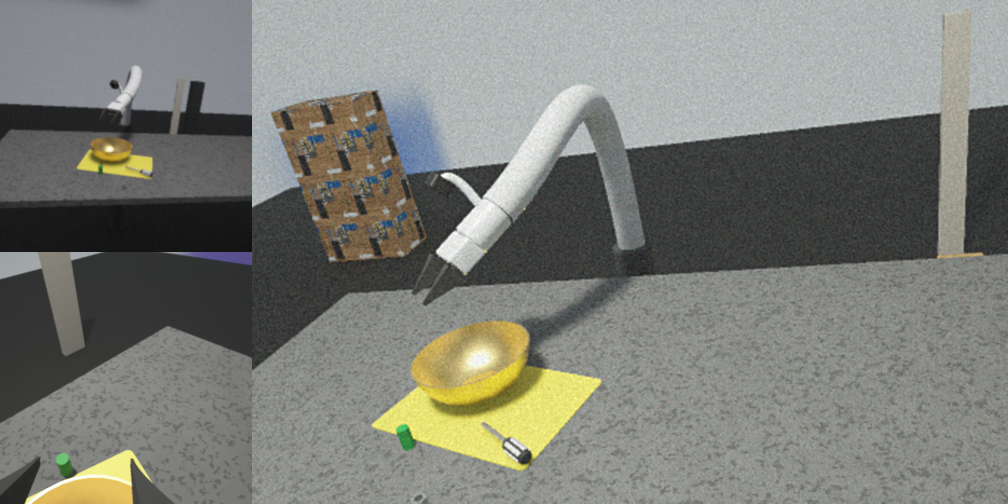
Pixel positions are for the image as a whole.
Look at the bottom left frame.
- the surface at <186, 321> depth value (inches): 98
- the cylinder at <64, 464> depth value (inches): 12
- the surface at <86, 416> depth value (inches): 17
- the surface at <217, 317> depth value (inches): 99
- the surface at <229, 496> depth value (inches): 12
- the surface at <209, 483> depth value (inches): 13
